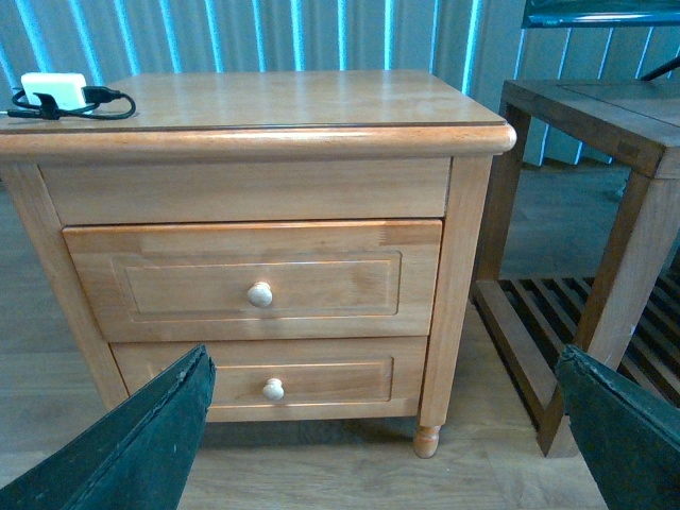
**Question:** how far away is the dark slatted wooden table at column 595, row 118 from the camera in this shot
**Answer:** 0.501 meters

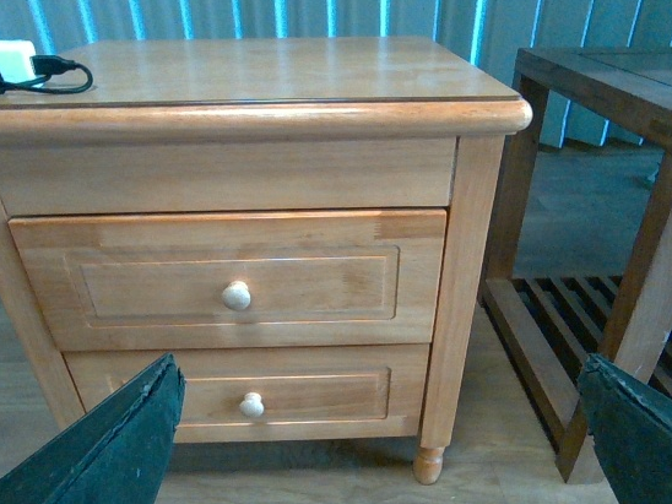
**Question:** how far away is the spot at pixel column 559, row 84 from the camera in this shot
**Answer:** 0.631 meters

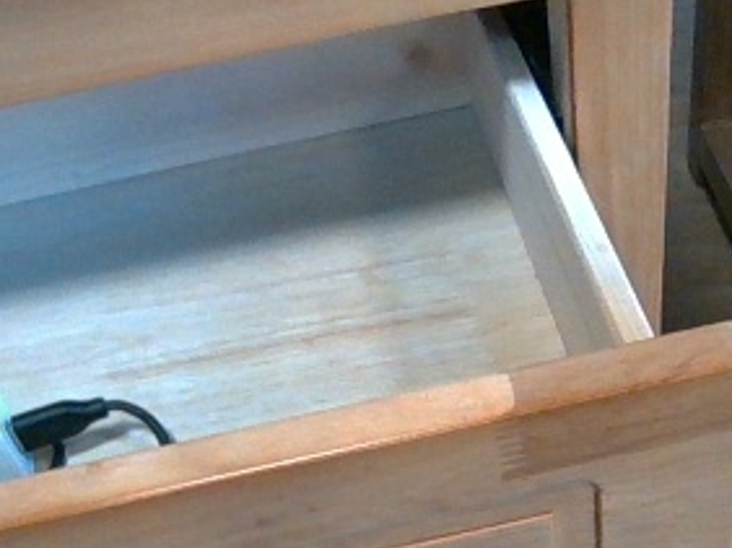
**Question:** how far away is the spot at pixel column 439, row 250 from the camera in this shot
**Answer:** 0.431 meters

